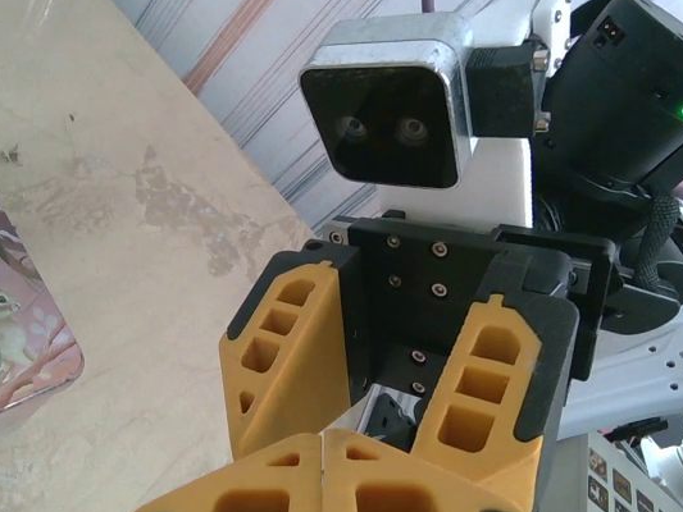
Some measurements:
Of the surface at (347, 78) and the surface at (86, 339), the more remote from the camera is the surface at (86, 339).
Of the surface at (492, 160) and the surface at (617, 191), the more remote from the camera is the surface at (617, 191).
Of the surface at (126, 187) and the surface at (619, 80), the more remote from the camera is the surface at (126, 187).
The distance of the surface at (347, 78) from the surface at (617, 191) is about 13.2 cm.
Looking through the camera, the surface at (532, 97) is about 12.2 cm away.
